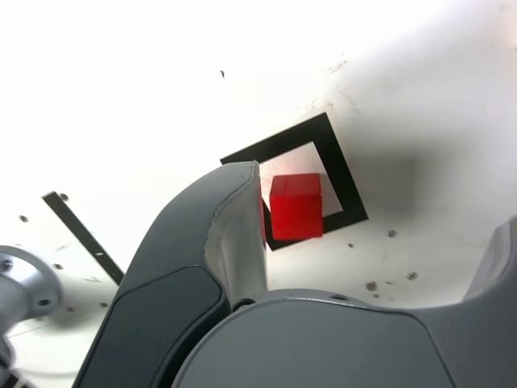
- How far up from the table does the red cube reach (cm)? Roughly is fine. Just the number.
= 4
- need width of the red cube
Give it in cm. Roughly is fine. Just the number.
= 4
